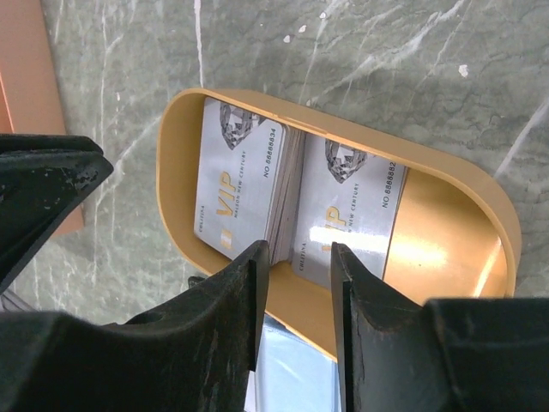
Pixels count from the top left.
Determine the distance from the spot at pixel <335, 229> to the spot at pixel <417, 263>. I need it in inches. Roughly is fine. 2
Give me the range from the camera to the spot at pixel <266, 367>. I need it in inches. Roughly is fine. 10
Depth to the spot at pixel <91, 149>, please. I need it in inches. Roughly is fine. 7
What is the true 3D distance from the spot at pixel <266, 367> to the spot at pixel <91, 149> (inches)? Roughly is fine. 7
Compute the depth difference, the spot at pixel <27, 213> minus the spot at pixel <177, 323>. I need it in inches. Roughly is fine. 4
